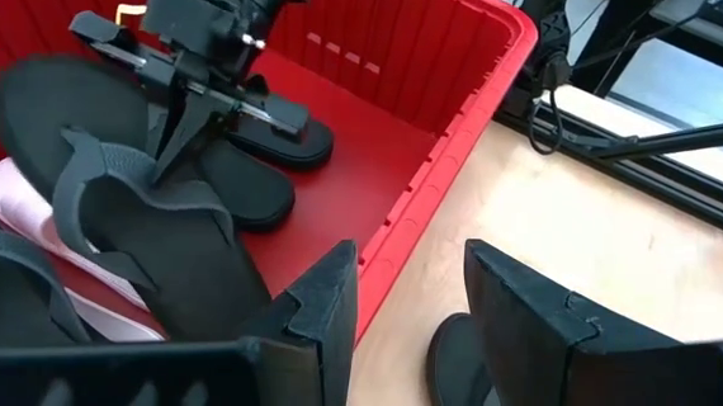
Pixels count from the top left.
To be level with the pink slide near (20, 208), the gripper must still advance 9.1 inches.
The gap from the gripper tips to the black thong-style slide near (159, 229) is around 9.6 inches.
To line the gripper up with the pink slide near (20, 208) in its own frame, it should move 12.7 inches left and 3.5 inches down.
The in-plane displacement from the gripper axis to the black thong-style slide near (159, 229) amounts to 6.4 inches left and 2.9 inches down.
